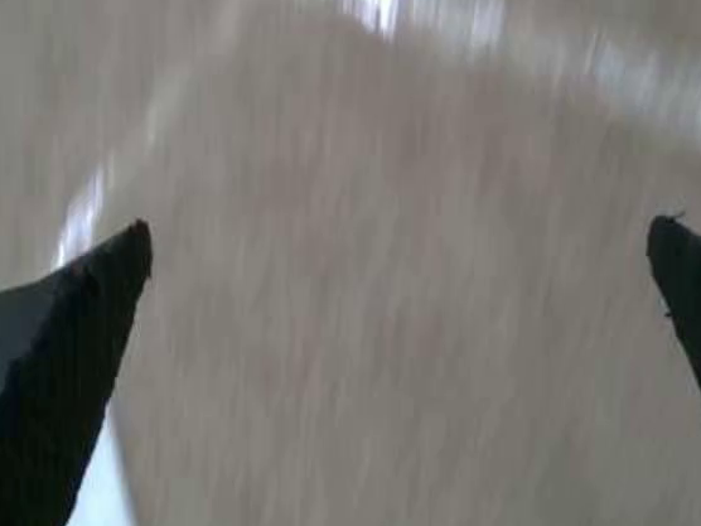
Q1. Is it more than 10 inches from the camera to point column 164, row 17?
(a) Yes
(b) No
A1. a

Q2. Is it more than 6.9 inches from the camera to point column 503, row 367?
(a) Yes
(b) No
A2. a

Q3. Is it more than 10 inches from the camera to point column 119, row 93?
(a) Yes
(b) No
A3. a

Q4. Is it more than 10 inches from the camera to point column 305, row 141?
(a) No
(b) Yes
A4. b

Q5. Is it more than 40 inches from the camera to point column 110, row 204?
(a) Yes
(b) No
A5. b

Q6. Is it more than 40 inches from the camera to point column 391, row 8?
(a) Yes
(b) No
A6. b

